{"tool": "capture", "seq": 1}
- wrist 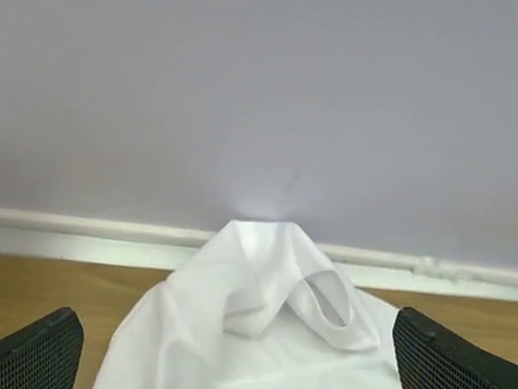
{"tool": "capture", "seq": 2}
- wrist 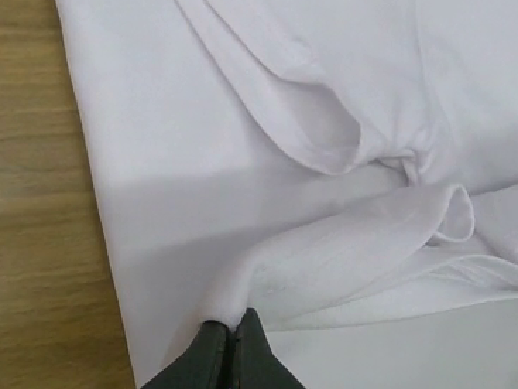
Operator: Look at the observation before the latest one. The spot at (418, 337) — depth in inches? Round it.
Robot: Maybe 5 in.
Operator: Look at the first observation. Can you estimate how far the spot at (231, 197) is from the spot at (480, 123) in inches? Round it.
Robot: It's about 6 in.
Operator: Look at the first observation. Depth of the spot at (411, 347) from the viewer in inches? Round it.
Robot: Roughly 5 in from the viewpoint.
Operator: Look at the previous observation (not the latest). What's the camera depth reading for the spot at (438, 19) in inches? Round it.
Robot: The camera is 9 in from the spot at (438, 19).
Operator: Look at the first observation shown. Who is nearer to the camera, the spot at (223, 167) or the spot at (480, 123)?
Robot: That's the spot at (480, 123).
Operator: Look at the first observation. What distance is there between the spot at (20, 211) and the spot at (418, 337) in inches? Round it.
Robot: It's about 12 in.
